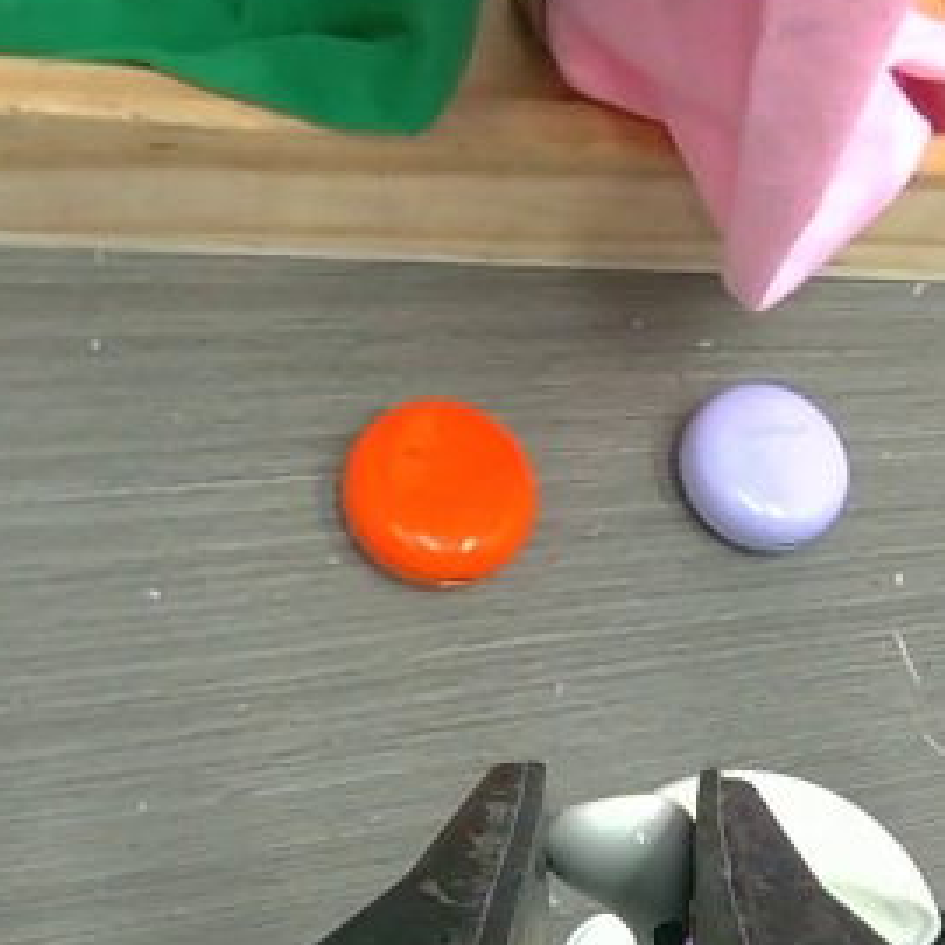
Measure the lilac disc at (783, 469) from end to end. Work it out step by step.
Real size ≈ 4.8 cm
Edges: (680, 469), (848, 469)
Size in pixels = 848 − 680 = 168 px
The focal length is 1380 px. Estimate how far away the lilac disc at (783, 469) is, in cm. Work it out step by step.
Depth = focal length × real size ÷ size in pixels = 1380 × 4.8 ÷ 168 = 39.4 cm
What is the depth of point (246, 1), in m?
0.35
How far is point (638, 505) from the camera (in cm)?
38.3
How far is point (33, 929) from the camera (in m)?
0.29
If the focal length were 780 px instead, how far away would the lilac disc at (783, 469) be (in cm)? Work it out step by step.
Depth = focal length × real size ÷ size in pixels = 780 × 4.8 ÷ 168 = 22.3 cm
